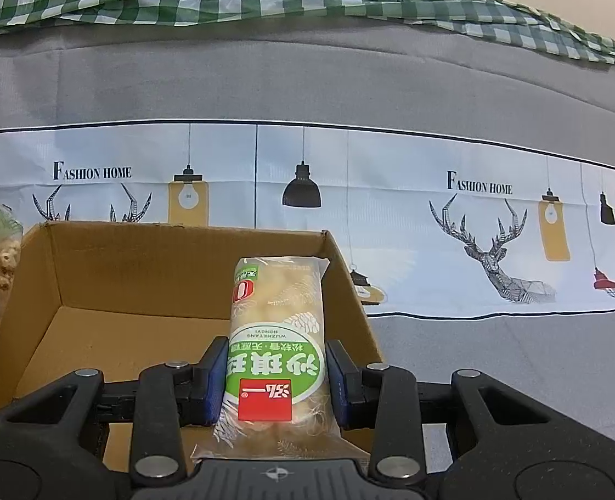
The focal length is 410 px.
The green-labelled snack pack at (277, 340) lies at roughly 0.132 meters from the camera.
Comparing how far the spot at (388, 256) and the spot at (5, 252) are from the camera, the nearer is the spot at (5, 252).
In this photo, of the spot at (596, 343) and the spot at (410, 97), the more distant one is the spot at (410, 97).
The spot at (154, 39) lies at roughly 0.516 meters from the camera.
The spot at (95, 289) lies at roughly 0.372 meters from the camera.
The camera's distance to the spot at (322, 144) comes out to 0.596 meters.
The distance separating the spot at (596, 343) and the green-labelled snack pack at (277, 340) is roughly 0.543 meters.
